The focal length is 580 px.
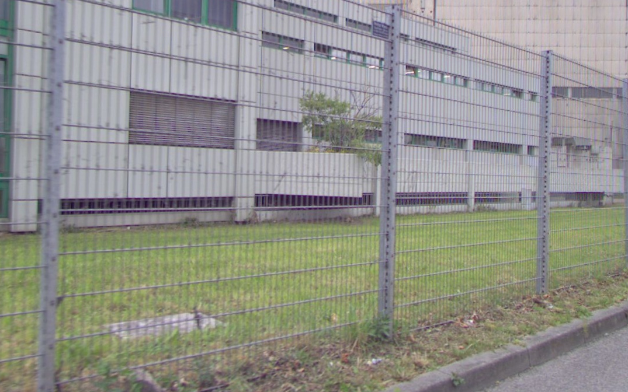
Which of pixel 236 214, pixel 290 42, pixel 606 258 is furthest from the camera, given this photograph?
pixel 236 214

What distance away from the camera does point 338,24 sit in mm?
3994

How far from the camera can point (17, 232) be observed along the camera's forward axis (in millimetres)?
15320

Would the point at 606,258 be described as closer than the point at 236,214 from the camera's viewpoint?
Yes

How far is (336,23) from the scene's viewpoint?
3.96 meters

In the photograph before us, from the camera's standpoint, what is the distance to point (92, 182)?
16.6 m

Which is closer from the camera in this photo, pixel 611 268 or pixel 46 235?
pixel 611 268

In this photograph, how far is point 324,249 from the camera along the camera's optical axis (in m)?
8.08

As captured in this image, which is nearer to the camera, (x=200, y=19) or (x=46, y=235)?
(x=200, y=19)

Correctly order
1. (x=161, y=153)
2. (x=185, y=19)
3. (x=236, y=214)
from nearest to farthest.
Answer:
(x=185, y=19), (x=161, y=153), (x=236, y=214)

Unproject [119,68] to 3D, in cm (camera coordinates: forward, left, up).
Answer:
(1703, 590, 372)

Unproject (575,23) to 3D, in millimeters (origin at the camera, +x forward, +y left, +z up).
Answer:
(67582, -29832, 19125)

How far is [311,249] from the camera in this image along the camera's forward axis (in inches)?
316

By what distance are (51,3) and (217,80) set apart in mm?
17169

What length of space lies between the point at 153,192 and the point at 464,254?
480 inches

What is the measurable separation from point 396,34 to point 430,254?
424cm

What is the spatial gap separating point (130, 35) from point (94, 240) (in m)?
6.91

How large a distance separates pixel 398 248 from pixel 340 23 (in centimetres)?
489

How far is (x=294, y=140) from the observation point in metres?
3.72

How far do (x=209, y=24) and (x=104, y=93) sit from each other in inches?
583

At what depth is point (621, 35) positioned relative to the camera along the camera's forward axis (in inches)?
2660

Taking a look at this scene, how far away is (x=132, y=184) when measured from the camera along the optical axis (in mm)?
17532

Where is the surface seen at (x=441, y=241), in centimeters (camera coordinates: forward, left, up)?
(975, -208, -70)
